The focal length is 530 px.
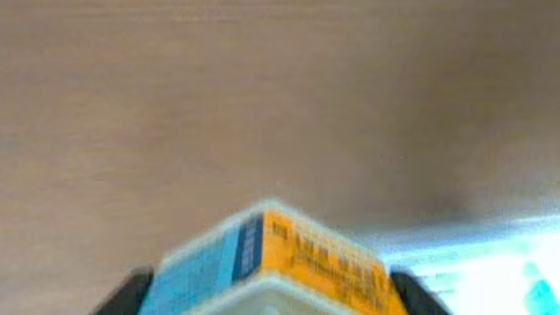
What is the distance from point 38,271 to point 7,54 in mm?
112

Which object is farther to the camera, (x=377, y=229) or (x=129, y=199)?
(x=377, y=229)

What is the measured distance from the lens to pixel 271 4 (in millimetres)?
287

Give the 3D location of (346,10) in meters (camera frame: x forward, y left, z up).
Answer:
(0.294, -0.038, 0.083)

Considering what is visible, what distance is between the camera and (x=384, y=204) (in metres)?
0.300

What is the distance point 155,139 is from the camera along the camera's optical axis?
11.04 inches

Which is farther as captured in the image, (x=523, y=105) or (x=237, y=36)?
(x=523, y=105)

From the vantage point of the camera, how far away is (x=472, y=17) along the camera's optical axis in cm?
30.5

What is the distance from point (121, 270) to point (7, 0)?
5.97 inches

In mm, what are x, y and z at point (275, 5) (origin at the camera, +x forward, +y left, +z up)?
(288, 3, 84)

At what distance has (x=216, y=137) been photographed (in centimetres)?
28.5

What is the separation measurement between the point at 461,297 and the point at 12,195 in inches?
9.80

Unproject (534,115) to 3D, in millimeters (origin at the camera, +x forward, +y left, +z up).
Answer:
(313, -151, 25)

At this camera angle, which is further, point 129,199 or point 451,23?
point 451,23

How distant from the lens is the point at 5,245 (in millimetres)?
271

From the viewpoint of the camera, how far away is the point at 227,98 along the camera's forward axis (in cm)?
28.5

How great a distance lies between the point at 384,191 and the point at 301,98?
70 millimetres

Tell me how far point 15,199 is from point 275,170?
13.4cm

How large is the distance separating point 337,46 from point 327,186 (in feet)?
0.257

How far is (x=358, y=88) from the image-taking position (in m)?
0.296

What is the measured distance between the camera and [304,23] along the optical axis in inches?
11.43
